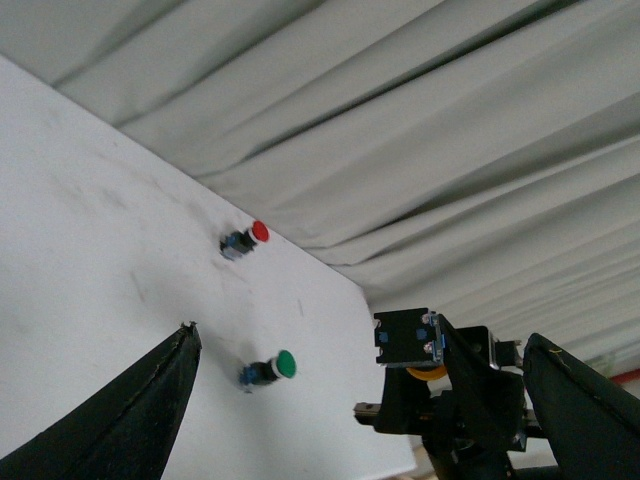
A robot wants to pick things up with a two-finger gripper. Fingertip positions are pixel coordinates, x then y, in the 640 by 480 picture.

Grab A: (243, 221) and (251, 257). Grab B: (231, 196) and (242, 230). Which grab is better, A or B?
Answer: A

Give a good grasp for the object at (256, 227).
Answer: [[238, 223], [256, 254]]

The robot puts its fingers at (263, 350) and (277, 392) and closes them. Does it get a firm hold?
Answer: Yes

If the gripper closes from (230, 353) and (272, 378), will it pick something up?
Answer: No

